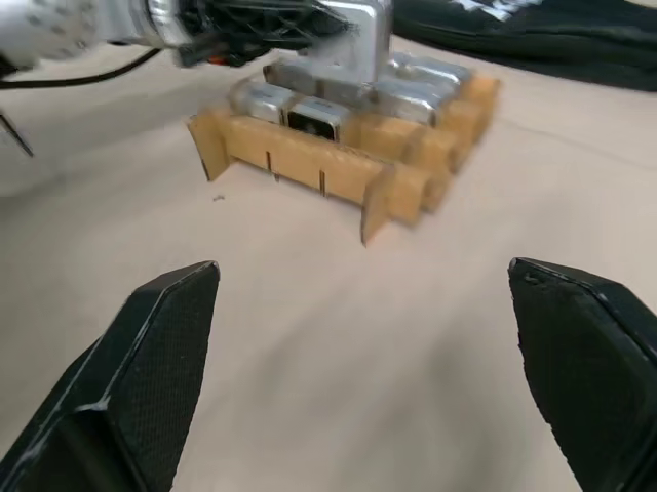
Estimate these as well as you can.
What is the distance between the camera and the cardboard divider tray at column 339, row 169? Approximately 10.1in
Taking 2in as the threshold, is the point at column 532, row 280 beyond it from the camera? Return a boolean. True
Need depth of the point at column 216, row 21 from the camera. Approximately 9.1in
Given 7in, is the point at column 566, row 391 nearer the camera than that? Return a boolean. True
Which one is deeper in the image, the point at column 497, row 142 or the point at column 334, row 330? The point at column 497, row 142
